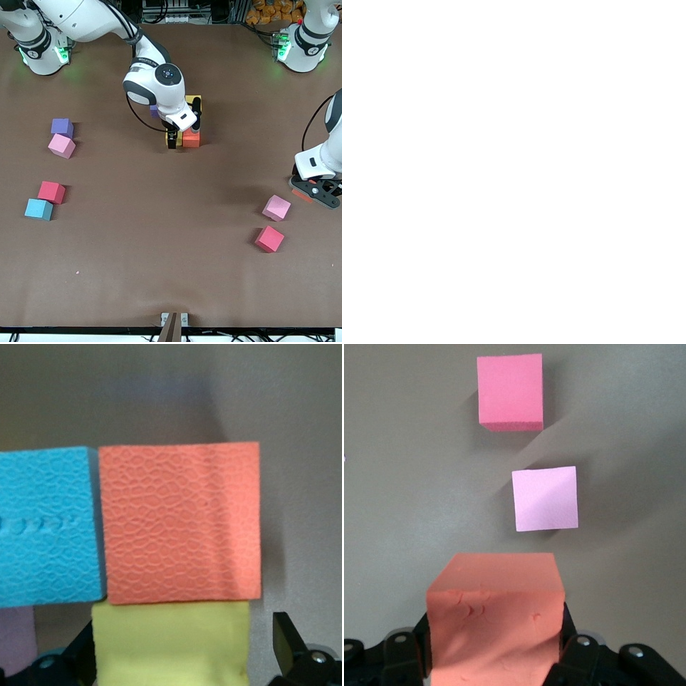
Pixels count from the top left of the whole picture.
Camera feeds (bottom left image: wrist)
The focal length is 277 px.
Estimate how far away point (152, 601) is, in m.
0.105
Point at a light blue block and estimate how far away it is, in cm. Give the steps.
Pixel: (37, 529)
Opposite edges: (34, 450), (43, 603)
Span in pixels = √((43 − 34)² + (603 − 450)²) = 153 px
Actual span ≈ 5.8 cm
Distance = focal length × actual span ÷ span in pixels = 277 × 5.8 ÷ 153 = 10.5 cm
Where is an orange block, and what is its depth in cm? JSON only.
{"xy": [180, 522], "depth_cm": 10.3}
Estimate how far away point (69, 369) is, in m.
0.158
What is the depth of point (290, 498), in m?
0.167
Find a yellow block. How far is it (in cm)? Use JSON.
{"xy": [170, 640], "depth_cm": 10.7}
